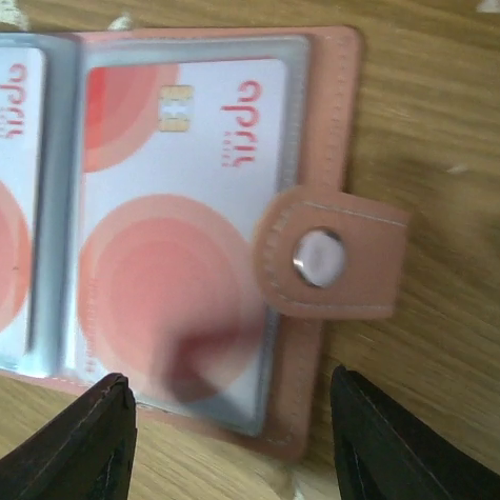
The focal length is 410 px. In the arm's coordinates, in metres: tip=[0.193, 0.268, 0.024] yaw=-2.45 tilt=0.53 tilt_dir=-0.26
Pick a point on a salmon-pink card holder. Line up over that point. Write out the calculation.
Salmon-pink card holder: pixel (120, 202)
Where the gripper would land: (241, 386)
Error right in the picture ≈ -0.032 m
Error up in the picture ≈ 0.046 m
Picture right, in the arm's axes = (cos(yaw), sin(yaw)) = (cos(-2.45), sin(-2.45)) = (-0.770, -0.638)
Picture up, in the arm's axes = (-sin(yaw), cos(yaw)) = (0.638, -0.770)
Move = error right × picture right + error up × picture up = -0.032 × (-0.770, -0.638) + 0.046 × (0.638, -0.770) = (0.054, -0.015) m
Target = tip + move = (0.193, 0.268) + (0.054, -0.015) = (0.247, 0.253) m
Distance to move = √(0.054² + (-0.015)²) = 0.056 m
Lined up already (within 0.02 m)? 0.056 ≥ 0.02, so no
